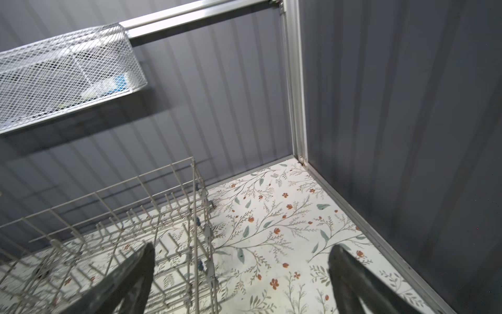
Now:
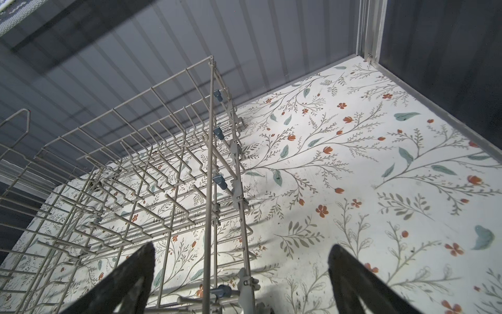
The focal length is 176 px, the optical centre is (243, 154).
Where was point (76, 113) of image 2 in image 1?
[44, 190]
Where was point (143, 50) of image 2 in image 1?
[133, 144]
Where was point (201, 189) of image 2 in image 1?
[173, 270]
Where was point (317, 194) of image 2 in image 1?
[270, 269]
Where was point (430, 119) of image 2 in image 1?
[336, 210]
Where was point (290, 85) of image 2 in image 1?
[249, 174]
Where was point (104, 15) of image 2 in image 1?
[107, 119]
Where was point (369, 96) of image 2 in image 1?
[301, 189]
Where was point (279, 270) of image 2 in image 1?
out of view
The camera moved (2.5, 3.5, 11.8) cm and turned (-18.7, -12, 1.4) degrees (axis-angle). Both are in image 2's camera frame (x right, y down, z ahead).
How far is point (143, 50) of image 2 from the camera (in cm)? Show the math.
Same point in image 1: (133, 144)
Lens distortion: small, but non-square pixels can throw off triangulation
Depth ≈ 41.9 cm
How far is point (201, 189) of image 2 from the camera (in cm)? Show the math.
Same point in image 1: (173, 270)
Lens distortion: small, but non-square pixels can throw off triangulation
Depth ≈ 37.5 cm
